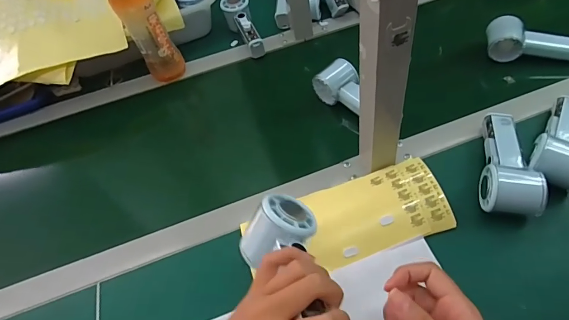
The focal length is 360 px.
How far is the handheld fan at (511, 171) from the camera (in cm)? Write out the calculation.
Endpoints: (511, 116), (511, 214)
True size ≈ 12.7 cm
Apparent size = 214 − 116 = 98 px
Distance from the camera = focal length × true size / apparent size = 360 × 12.7 / 98 = 46.7 cm
